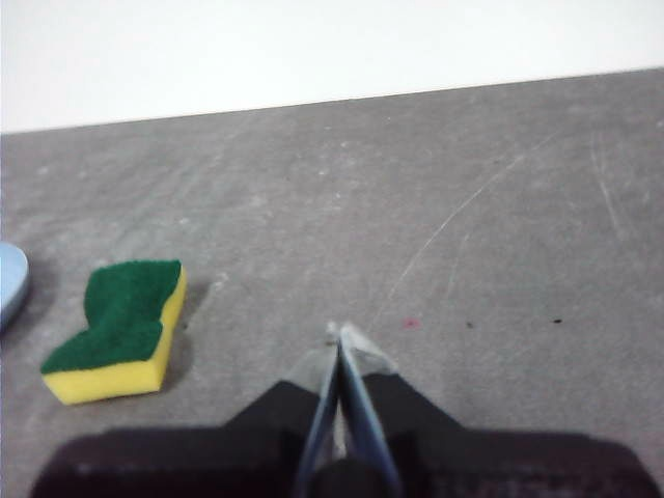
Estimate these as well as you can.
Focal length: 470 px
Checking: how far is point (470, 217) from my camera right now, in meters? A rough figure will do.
0.40
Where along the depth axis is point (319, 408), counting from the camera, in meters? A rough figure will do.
0.09
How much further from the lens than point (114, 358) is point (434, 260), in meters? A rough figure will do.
0.09
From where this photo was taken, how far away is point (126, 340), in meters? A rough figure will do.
0.28
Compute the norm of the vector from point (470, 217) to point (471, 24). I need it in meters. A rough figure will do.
0.41
